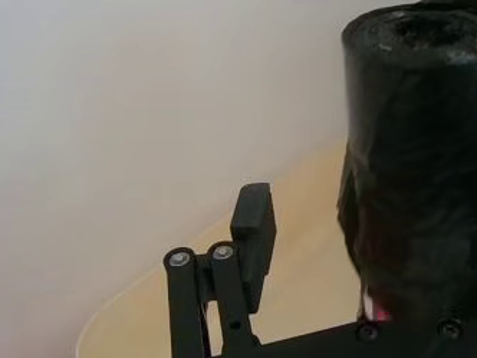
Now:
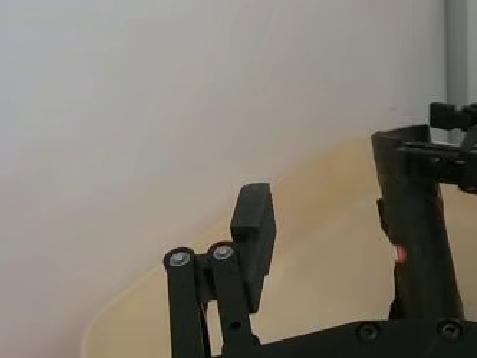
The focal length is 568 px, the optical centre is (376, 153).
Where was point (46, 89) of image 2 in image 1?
[40, 93]
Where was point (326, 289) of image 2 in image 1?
[322, 292]
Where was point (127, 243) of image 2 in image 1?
[121, 247]
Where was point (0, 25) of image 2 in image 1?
out of view
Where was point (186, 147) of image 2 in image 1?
[180, 150]
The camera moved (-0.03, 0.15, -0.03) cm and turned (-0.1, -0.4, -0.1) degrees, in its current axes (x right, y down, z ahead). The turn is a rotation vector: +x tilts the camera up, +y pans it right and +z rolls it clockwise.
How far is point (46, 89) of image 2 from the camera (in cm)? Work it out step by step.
Match in image 1: (40, 93)
Lens distortion: small
With the camera's turn undone = (40, 93) rotated by (0.1, 0.4, 0.1) degrees = (45, 92)
Shift in y = 92 − 89 = 3 px, too small to triangulate
Depth by eye ≈ 37.7 cm
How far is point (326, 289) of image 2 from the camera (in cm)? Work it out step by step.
Match in image 1: (322, 292)
Lens distortion: small
With the camera's turn undone = (322, 292) rotated by (0.1, 0.4, 0.1) degrees = (326, 291)
Shift in y = 291 − 289 = 2 px, too small to triangulate
Depth by eye ≈ 55.9 cm
